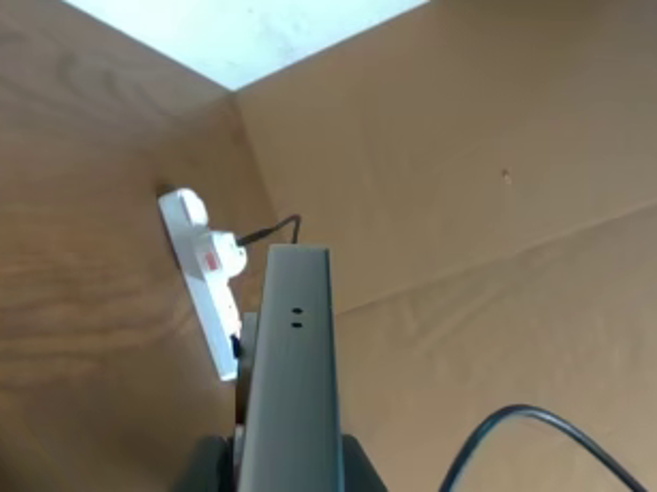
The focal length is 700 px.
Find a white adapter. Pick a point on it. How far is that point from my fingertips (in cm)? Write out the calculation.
Where the fingertips would meet: pixel (275, 473), depth ≈ 9.5 cm
White adapter: pixel (212, 257), depth ≈ 73.0 cm
Ahead = object depth - fingertip depth = 73.0 - 9.5 = 63.5 cm
Right of the fingertips ≈ -7.2 cm
Down from the fingertips ≈ -0.2 cm
Total distance = √(ahead² + right² + down²) = √(63.5² + (-7.2)² + (-0.2)²) = 63.9 cm
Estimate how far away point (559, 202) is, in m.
1.008
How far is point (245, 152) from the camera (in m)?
1.121
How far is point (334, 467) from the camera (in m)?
0.079
